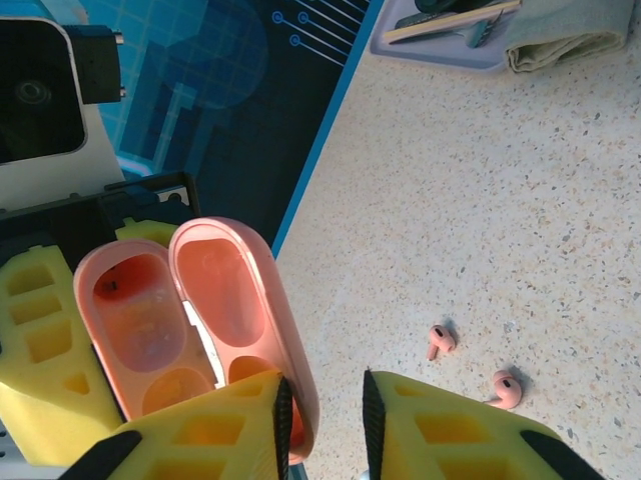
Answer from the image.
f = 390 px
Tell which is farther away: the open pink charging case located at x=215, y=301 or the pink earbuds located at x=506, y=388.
The pink earbuds.
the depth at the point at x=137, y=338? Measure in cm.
9.0 cm.
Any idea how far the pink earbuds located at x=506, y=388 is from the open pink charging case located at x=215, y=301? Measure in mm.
229 mm.
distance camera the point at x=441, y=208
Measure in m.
0.367 m.
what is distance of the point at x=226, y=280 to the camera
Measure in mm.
84 mm.
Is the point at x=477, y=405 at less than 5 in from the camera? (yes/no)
Yes.
